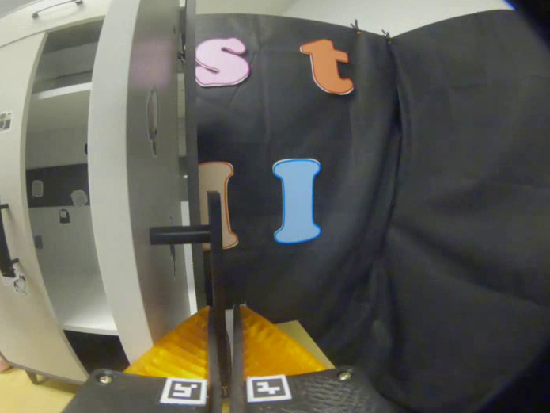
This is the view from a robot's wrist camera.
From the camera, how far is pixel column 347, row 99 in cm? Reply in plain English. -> I'd estimate 78.3 centimeters.
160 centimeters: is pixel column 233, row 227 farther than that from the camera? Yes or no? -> No
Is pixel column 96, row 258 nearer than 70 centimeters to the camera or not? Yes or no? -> Yes
